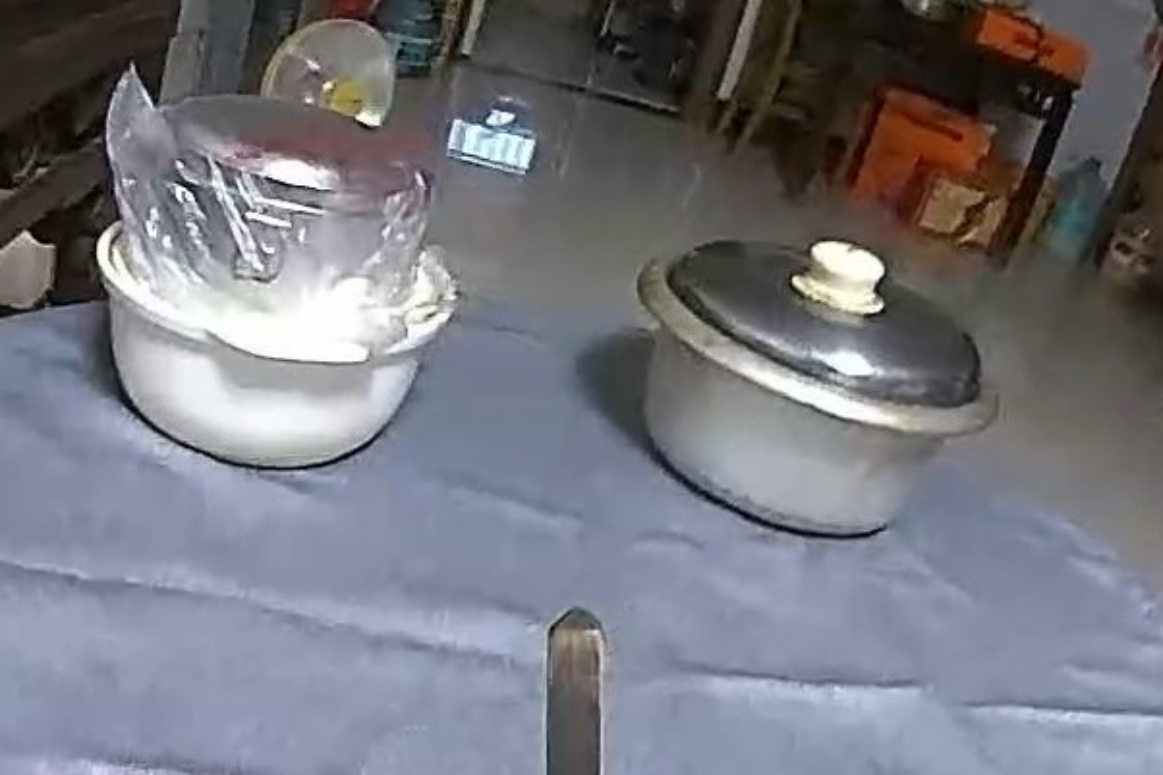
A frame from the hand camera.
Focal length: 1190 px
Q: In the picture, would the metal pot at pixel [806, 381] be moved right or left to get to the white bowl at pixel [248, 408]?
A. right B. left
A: B. left
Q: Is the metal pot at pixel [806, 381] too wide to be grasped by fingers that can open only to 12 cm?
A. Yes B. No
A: A. Yes
